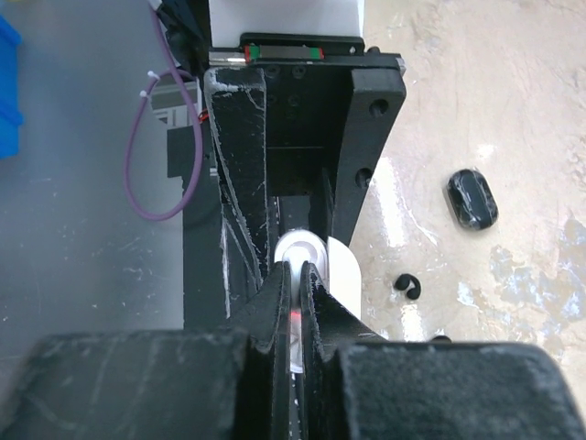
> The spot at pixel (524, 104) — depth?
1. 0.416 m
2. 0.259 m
1
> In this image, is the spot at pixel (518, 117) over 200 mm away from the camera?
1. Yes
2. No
1
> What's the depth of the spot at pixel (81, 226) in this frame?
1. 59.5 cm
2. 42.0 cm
2
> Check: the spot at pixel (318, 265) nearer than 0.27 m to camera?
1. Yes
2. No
1
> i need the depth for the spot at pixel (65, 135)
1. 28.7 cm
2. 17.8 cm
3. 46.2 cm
3
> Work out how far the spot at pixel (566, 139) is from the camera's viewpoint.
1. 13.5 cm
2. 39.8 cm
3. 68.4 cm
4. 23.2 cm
2
